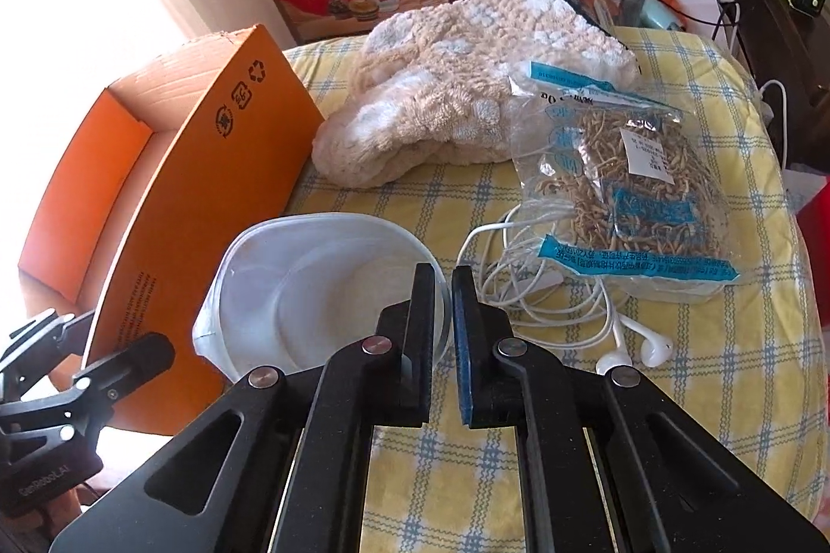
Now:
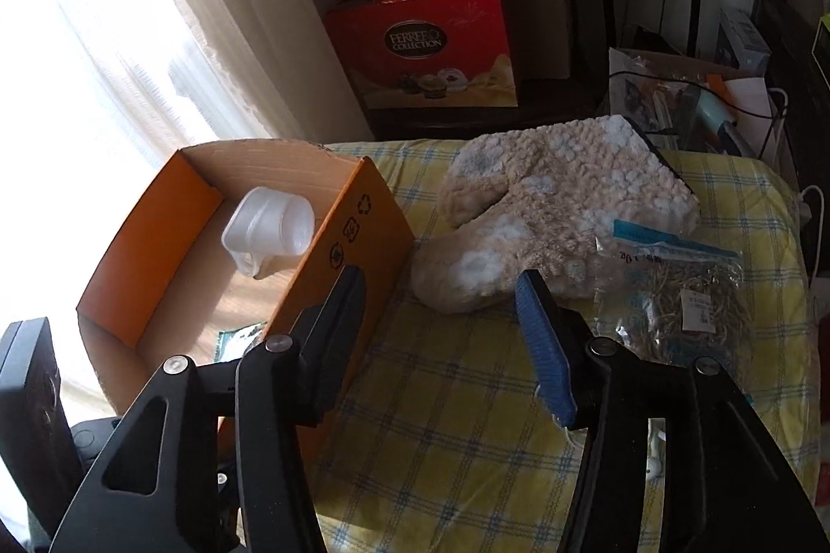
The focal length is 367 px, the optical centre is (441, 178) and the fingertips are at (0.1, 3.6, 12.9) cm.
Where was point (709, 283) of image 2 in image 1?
[657, 131]
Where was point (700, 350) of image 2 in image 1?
[657, 202]
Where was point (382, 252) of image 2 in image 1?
[281, 124]
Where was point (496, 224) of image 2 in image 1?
[398, 78]
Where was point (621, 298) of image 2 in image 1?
[545, 140]
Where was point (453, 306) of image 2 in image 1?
[353, 168]
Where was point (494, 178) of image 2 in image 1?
[404, 48]
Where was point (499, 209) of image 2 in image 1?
[405, 69]
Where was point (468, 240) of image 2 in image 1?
[368, 98]
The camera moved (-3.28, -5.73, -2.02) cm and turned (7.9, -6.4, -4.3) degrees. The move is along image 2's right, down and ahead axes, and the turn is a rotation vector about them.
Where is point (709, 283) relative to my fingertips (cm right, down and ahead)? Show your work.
Same point in image 1: (657, 131)
Lens distortion: too large to triangulate
Depth ~ 17.2 cm
Right of the camera ~ 16.2 cm
Down from the camera ~ 6.4 cm
From the fingertips = (right, down, depth) - fingertips = (16.2, 6.4, 17.2) - (0.1, 3.6, 12.9) = (16.1, 2.8, 4.3) cm
Would the fingertips close on that exact spot? no
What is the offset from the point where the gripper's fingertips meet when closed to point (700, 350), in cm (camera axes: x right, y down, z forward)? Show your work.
Same point in image 1: (657, 202)
Lens distortion: too large to triangulate
Depth ~ 14.4 cm
Right of the camera ~ 13.9 cm
Down from the camera ~ 9.2 cm
From the fingertips = (right, down, depth) - fingertips = (13.9, 9.2, 14.4) - (0.1, 3.6, 12.9) = (13.8, 5.6, 1.5) cm
Would the fingertips close on that exact spot? no
